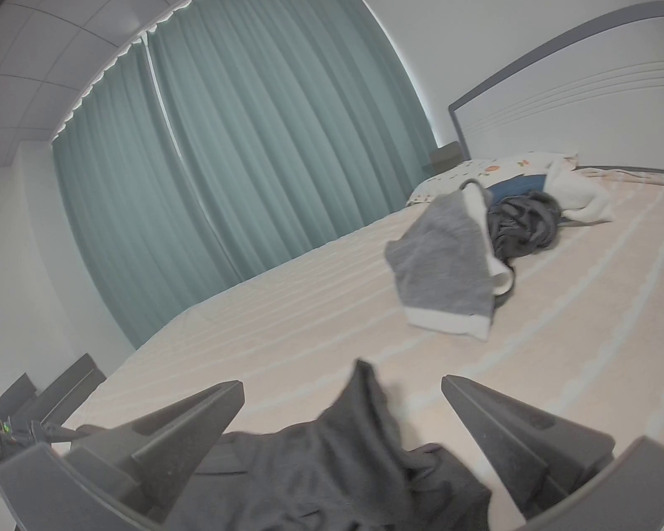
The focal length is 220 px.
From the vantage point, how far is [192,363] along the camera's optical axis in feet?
1.428

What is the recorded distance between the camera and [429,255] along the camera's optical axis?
264mm

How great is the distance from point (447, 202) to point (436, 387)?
0.777 ft

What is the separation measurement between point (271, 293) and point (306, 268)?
17.9cm

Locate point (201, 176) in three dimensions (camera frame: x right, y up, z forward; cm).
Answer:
(-93.2, 64.5, 135.6)

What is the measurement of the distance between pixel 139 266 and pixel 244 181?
1236mm

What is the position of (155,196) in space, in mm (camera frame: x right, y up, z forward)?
(-1373, 545, 1371)

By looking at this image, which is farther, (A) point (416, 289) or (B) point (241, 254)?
(B) point (241, 254)

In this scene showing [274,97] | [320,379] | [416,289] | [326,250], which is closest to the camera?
[320,379]

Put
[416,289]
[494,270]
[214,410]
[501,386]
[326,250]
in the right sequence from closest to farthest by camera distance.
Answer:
1. [214,410]
2. [501,386]
3. [494,270]
4. [416,289]
5. [326,250]

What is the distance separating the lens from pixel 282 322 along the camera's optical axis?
45.0 cm

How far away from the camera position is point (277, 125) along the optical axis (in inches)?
50.64

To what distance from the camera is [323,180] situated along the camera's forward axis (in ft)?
4.599

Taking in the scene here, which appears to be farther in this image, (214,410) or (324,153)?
(324,153)

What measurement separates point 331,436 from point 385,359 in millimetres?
115

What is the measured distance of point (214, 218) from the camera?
144.2 cm

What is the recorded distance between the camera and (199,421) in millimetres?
54

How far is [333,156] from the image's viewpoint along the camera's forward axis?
53.53 inches

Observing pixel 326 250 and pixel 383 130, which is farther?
pixel 383 130

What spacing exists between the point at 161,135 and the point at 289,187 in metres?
1.126

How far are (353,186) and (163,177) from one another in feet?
4.706

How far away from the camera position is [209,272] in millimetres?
1544

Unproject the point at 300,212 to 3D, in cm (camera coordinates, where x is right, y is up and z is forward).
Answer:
(-21.4, 36.2, 145.5)
